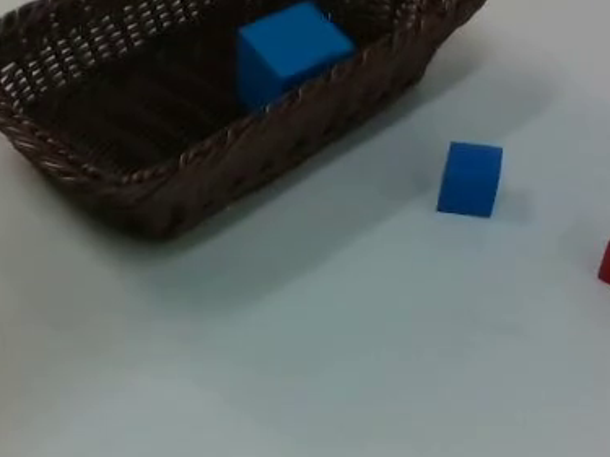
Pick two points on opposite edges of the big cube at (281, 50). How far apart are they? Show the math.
Physical span ≈ 6.4 cm
Opposite edges: (236, 79), (329, 20)
Span in pixels = √((329 − 236)² + (79 − 20)²) = 110 px
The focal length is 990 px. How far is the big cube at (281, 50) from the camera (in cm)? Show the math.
Distance from the camera = focal length × physical span ÷ span in pixels = 990 × 6.4 ÷ 110 = 57.6 cm
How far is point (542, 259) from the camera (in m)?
0.535
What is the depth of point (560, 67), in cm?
64.6
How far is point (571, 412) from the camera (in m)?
0.468
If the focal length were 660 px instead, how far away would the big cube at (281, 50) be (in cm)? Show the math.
Distance from the camera = focal length × physical span ÷ span in pixels = 660 × 6.4 ÷ 110 = 38.4 cm
